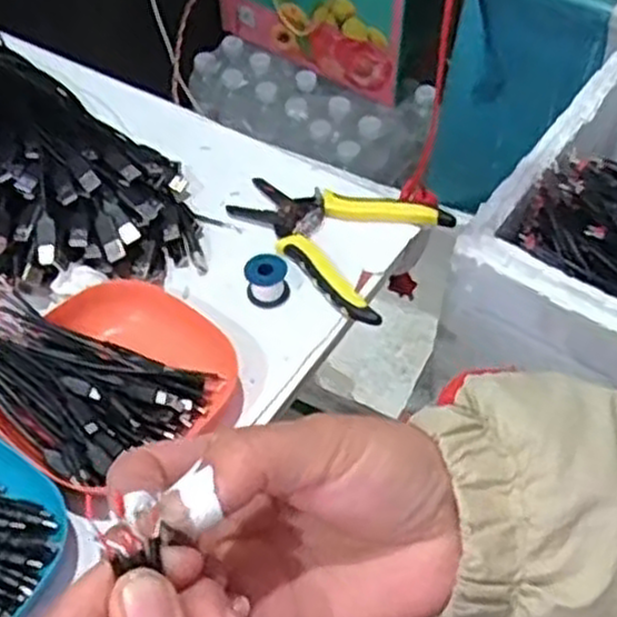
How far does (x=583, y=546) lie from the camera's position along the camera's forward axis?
0.881ft

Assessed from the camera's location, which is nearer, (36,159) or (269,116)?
(36,159)

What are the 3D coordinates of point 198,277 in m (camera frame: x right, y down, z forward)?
(-0.080, -0.023, 0.598)

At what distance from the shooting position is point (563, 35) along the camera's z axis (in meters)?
0.835

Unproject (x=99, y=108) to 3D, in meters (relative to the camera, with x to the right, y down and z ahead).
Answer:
(-0.181, -0.173, 0.712)

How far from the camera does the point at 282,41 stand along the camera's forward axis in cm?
119.9

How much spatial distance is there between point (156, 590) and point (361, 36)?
99.2 centimetres

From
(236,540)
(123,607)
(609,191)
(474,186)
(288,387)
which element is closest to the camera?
(123,607)

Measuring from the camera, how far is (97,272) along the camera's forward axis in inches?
22.19

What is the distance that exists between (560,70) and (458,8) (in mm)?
128

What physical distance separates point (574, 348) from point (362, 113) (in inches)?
24.23

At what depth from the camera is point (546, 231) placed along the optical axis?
67.7 cm

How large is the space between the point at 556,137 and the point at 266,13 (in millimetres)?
607

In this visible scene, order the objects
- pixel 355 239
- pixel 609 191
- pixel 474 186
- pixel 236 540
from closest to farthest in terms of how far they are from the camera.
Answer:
pixel 236 540, pixel 355 239, pixel 609 191, pixel 474 186

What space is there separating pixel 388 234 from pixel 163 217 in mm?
167

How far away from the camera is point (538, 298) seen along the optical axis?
62.2cm

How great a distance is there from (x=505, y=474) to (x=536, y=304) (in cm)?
37.4

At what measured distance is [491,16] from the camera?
858 millimetres

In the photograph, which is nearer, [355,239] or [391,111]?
[355,239]

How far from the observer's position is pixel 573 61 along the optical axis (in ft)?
2.803

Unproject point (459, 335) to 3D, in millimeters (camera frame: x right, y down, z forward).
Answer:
(132, 23, 712)

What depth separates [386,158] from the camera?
1188mm

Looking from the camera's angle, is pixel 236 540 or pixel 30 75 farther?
pixel 30 75
